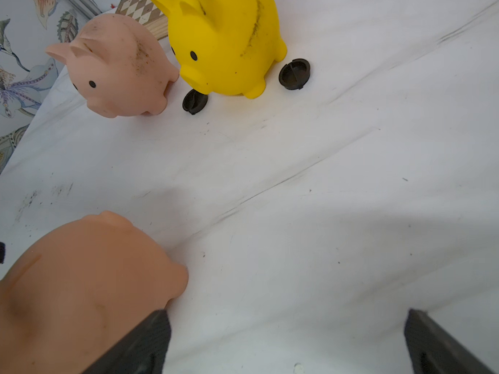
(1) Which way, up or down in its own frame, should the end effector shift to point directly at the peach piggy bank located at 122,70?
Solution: Up.
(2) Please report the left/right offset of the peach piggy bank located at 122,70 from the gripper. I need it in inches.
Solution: Left by 7 inches.
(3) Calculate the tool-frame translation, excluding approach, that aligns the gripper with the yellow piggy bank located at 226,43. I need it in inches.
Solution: Left by 2 inches, up by 4 inches.
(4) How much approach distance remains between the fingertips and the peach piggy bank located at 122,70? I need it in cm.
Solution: 23 centimetres.
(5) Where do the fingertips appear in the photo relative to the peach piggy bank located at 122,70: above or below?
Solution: Below.
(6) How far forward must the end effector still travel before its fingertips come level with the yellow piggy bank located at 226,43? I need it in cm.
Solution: 17 centimetres.
